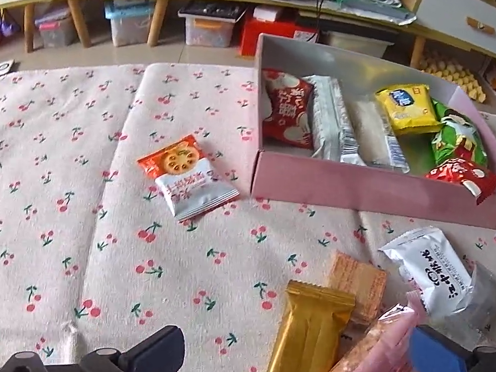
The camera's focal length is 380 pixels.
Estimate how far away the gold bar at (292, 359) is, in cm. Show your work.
Actual span ≈ 3.1 cm
Endpoints: (272, 353), (329, 370)
Span in the image = √((329 - 272)² + (370 - 353)²) = 59 px
Distance from the camera = focal length · actual span / span in the image = 380 · 3.1 / 59 = 20.0 cm
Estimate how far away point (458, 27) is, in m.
0.984
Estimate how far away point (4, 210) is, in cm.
21.8
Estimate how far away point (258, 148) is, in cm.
23.8
